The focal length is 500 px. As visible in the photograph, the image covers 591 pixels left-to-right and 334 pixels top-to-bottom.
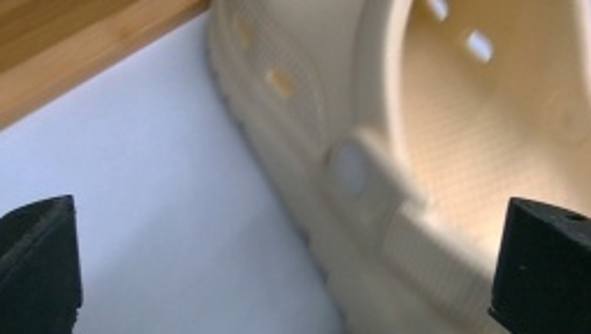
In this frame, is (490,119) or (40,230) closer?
(40,230)

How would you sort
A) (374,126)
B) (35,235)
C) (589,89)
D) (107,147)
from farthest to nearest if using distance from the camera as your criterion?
(107,147) > (589,89) > (374,126) > (35,235)

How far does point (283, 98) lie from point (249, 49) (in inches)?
1.14

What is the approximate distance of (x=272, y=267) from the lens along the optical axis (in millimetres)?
190

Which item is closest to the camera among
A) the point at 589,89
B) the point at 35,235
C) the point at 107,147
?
the point at 35,235

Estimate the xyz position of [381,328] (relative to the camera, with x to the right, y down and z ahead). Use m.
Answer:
(0.027, 0.051, 0.160)

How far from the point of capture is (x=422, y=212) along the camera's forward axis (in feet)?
0.436

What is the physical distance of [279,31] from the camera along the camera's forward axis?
0.185 m

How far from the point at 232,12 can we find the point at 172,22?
0.057 metres

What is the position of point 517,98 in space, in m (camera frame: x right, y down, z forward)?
(0.082, -0.025, 0.199)

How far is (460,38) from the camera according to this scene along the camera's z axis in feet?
0.703

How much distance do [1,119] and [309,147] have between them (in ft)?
0.442

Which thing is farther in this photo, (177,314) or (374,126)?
(177,314)

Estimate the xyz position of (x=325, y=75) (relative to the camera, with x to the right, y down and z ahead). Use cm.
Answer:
(0.9, -3.0, 16.7)

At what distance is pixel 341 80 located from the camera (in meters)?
0.161

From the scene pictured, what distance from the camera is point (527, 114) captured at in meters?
0.197

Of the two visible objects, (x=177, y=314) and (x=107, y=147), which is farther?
(x=107, y=147)

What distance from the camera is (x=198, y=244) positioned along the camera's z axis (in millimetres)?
191

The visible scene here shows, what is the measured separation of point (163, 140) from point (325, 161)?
0.278 feet

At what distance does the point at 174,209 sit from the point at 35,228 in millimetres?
121

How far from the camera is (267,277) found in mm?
187

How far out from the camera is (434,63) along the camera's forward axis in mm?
217

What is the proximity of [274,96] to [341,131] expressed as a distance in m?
0.041
